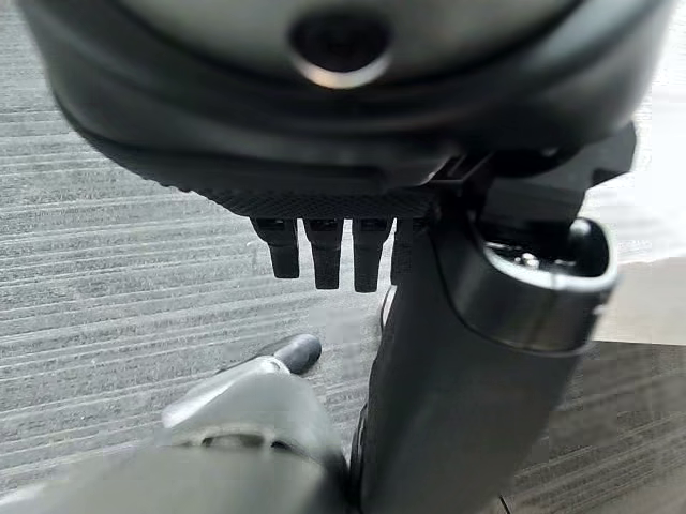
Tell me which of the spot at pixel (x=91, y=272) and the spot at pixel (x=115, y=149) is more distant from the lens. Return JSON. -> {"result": "spot at pixel (x=91, y=272)"}
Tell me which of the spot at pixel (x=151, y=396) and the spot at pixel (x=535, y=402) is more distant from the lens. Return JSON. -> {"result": "spot at pixel (x=151, y=396)"}
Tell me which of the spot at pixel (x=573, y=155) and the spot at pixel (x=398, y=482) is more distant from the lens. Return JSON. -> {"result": "spot at pixel (x=398, y=482)"}
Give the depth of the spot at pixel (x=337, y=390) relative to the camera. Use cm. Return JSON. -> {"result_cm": 63.8}
